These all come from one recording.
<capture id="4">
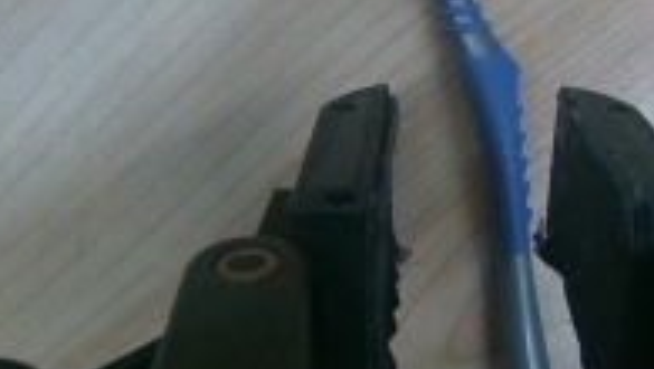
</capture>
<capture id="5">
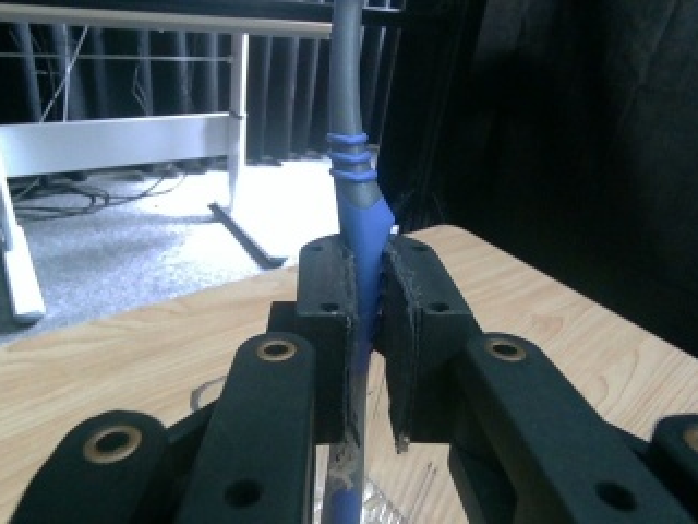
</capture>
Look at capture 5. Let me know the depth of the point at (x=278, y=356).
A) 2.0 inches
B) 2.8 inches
B
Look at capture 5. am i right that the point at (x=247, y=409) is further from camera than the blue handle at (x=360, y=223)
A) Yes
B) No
B
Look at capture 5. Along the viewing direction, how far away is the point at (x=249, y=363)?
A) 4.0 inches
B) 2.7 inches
B
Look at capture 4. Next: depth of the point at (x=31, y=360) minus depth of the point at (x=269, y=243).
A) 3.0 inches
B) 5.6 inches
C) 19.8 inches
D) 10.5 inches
A
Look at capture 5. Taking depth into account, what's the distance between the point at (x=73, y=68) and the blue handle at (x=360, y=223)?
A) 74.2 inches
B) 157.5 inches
A
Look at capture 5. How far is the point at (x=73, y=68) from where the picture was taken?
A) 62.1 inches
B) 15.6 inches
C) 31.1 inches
A
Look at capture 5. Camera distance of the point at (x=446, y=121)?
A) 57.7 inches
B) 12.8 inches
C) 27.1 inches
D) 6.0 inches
A
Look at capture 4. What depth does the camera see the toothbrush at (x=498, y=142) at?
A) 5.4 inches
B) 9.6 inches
A
